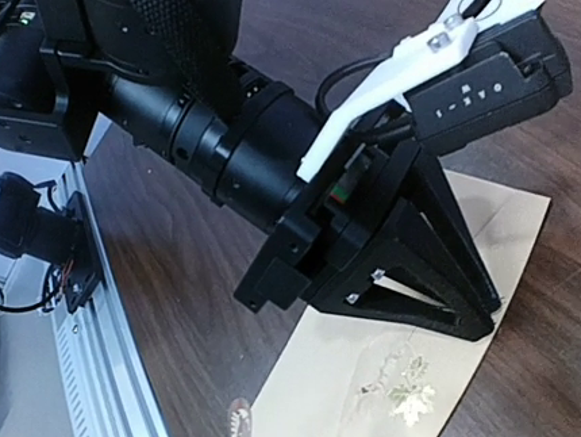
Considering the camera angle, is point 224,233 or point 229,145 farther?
point 224,233

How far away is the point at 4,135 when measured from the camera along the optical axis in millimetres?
177

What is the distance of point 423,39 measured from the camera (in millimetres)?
130

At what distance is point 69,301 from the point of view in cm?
48.0

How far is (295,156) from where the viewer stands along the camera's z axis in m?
0.172

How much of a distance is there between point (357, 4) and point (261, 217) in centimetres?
26.0

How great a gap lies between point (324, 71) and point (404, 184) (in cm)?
20.4

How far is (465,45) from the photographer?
0.386ft

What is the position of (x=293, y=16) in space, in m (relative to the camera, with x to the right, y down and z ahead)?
(0.007, -0.192, 0.412)

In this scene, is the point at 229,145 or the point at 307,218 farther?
the point at 229,145

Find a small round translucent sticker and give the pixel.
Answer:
(238, 424)

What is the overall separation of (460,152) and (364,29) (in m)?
0.149

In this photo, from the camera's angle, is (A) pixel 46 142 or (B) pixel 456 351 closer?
(A) pixel 46 142

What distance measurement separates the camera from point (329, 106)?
0.332 metres

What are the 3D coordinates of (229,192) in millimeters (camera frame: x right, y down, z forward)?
(-25, -10, 182)

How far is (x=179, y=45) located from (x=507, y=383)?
190 millimetres

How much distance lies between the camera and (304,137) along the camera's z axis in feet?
0.572

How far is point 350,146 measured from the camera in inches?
6.64
